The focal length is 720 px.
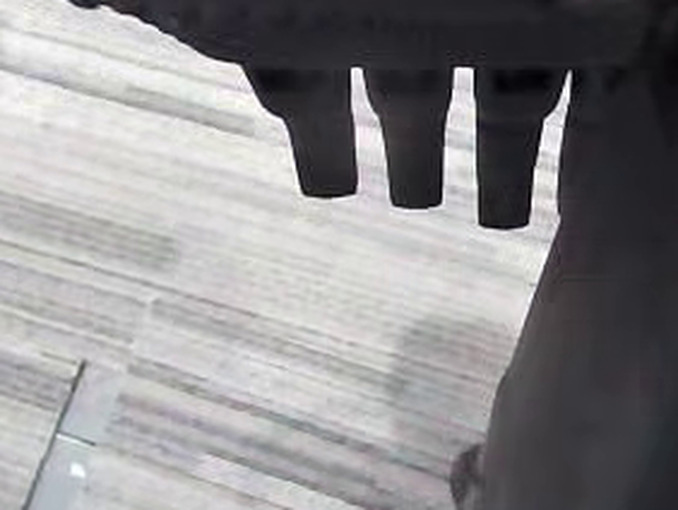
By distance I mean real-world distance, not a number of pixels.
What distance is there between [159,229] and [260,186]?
0.318 ft

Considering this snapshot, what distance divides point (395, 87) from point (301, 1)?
4.6 cm

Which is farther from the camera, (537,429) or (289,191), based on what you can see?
(289,191)

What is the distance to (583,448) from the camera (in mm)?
64

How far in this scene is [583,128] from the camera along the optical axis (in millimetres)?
83

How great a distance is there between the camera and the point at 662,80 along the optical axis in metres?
0.062

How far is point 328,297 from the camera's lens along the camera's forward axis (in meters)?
0.633

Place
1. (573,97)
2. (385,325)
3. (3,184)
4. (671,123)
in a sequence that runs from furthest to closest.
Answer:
(3,184), (385,325), (573,97), (671,123)

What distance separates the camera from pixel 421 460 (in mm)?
587

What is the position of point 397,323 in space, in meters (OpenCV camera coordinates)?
(0.050, 0.058, 0.612)

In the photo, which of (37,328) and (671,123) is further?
(37,328)

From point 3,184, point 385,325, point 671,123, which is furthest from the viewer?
point 3,184

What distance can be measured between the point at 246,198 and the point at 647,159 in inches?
24.29

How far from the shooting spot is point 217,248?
0.668m

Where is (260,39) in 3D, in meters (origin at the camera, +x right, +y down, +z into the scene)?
(-0.008, -0.022, 0.076)

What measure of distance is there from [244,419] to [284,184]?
0.205 meters

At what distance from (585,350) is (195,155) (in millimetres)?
652

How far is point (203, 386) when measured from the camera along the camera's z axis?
2.127 ft

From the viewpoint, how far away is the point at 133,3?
69mm

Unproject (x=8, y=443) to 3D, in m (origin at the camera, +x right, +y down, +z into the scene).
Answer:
(-0.273, 0.160, 0.686)

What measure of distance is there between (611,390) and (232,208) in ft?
2.052

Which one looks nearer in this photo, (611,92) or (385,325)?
(611,92)

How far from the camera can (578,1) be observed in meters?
0.061
